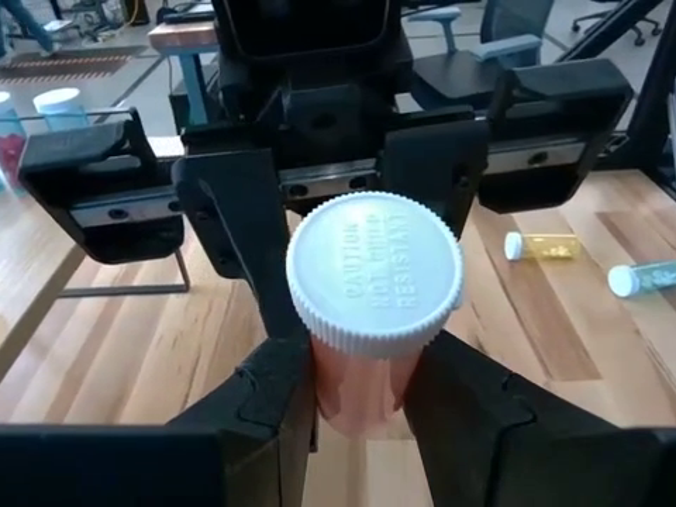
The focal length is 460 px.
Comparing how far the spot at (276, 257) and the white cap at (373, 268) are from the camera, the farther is the spot at (276, 257).
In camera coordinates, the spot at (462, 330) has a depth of 38 centimetres.
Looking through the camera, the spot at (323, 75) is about 15 centimetres away.
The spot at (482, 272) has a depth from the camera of 43 centimetres.
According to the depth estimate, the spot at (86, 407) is 33 centimetres from the camera.
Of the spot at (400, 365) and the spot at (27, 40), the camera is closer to the spot at (400, 365).
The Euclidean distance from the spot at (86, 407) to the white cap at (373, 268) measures 35 centimetres.
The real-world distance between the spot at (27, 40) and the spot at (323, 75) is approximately 591 centimetres.
